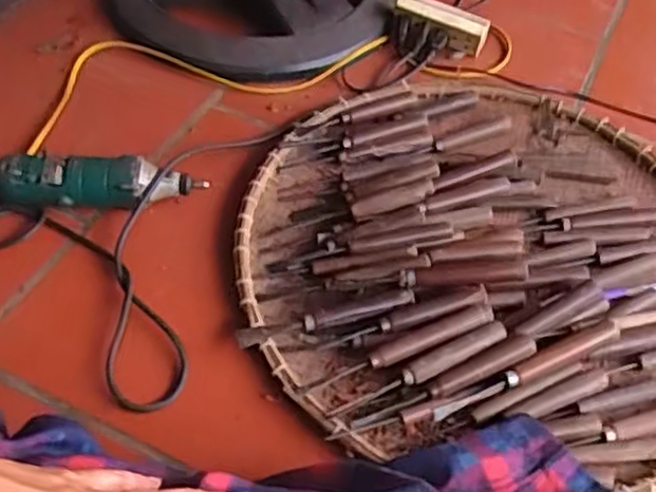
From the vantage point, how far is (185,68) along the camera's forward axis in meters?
0.945

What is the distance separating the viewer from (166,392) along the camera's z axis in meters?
0.665

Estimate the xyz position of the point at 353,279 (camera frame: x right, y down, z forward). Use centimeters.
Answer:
(2.5, 3.2, 72.5)

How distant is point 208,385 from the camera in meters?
0.675

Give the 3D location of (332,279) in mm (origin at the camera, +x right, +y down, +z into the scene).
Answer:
(4, 32, 730)

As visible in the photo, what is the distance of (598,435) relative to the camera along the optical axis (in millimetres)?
650

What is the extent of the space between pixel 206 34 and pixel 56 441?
624mm

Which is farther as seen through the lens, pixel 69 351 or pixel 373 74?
pixel 373 74

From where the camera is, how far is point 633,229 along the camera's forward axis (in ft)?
2.652

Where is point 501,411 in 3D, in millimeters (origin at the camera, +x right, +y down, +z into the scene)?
(152, 145, 655)

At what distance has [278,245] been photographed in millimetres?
774

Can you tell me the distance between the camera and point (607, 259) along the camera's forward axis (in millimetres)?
786

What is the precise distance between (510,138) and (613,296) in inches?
9.53

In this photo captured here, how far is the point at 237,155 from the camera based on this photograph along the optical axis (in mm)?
834

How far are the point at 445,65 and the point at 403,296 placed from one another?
41.6 cm

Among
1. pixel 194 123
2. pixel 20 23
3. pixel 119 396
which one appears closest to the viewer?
pixel 119 396

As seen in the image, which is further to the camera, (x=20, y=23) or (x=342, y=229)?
(x=20, y=23)

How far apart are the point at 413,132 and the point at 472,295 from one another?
0.253 meters

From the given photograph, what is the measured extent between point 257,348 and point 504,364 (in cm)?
22.3

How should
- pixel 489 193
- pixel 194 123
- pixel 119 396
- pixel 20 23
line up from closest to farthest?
pixel 119 396, pixel 489 193, pixel 194 123, pixel 20 23

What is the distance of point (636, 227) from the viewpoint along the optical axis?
0.809 meters

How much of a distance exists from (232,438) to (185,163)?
0.308 m

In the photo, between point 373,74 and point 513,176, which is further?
point 373,74
